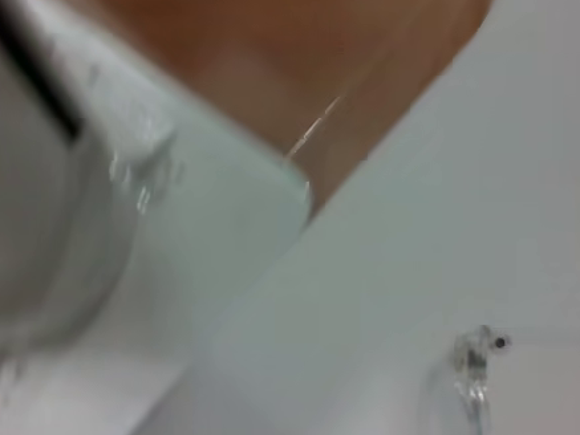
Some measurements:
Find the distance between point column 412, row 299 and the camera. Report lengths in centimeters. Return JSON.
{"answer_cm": 26.7}
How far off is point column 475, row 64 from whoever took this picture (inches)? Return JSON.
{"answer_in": 11.3}
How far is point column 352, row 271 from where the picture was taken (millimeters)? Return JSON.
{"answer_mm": 269}
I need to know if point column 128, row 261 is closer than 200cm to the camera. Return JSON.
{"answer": true}
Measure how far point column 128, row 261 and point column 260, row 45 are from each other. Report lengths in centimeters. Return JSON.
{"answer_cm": 49.6}
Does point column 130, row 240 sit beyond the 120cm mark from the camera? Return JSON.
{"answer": false}
